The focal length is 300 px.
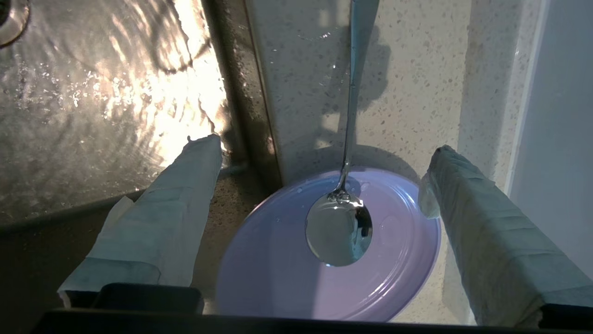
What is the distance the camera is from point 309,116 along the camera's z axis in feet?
0.72

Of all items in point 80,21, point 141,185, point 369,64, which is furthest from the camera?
point 141,185

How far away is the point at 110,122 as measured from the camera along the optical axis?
15.27 inches

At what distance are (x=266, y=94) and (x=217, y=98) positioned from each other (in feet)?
0.72

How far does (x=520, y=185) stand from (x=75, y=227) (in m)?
0.52

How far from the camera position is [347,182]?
226 millimetres

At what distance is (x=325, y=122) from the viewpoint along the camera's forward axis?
0.737ft

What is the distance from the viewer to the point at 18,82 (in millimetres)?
347

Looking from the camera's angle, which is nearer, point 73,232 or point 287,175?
point 287,175

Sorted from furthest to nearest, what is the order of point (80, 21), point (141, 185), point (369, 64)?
point (141, 185) → point (80, 21) → point (369, 64)

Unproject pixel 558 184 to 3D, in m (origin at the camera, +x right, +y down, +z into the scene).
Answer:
(0.200, 0.014, 0.225)

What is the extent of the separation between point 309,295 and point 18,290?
387 millimetres

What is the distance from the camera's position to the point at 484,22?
21.3 cm

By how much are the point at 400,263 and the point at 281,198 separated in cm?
14.8

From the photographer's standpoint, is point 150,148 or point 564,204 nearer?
point 564,204

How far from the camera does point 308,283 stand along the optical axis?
0.27m

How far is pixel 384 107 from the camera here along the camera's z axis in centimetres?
23.2

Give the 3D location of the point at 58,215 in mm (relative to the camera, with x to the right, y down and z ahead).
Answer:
(-329, 68, 410)

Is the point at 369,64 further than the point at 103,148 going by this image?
No

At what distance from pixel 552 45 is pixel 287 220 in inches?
8.67

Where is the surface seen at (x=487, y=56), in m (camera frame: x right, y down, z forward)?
(0.140, -0.081, 0.218)

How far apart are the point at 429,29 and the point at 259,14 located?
12.4cm

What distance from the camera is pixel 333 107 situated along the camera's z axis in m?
0.22
